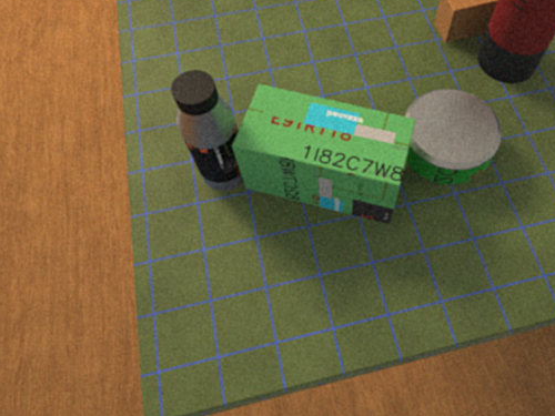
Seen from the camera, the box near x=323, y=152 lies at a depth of 36.2 centimeters.
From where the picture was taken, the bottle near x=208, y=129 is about 35.9 centimeters away.
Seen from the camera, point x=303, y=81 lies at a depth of 48.2 centimeters.
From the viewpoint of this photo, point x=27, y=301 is 127.3 centimeters away.
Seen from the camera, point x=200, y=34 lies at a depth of 52.1 centimeters.
